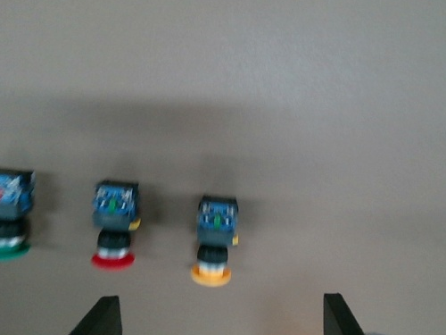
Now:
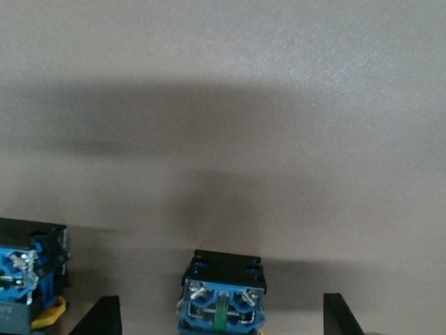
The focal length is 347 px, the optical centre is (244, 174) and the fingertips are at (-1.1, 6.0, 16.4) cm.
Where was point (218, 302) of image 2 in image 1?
[216, 215]
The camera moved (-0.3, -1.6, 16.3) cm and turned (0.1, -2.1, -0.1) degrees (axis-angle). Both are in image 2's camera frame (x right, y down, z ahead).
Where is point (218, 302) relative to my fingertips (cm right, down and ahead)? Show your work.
In image 1: (216, 215)
Lens distortion: small
Without the rotation = (216, 215) rotated by (-0.1, 2.1, 0.1) degrees = (229, 215)
Shift in y = 215 - 302 = -87 px
Pixels from centre = 215 - 174 = 41 px
Depth = (focal length * move down - pixels from centre * move ahead) / shift = (347 * (-1.6) - 41 * 16.3) / (-87) = (-555.2 - 668.3) / (-87) = -1223.5 / (-87) = 14.1 cm
Right of the camera = (x - centre x) * depth / focal length = (218 - 244) * 14.1 / 347 = -1.1 cm
Down from the camera = (y - centre y) * depth / focal length = (302 - 174) * 14.1 / 347 = 5.2 cm
From the fingertips = (right, down, depth) - fingertips = (-1.1, 5.2, 14.1) - (-1.1, 6.0, 16.4) = (0.0, -0.8, -2.3) cm
Would closing now pinch that exact spot? maybe
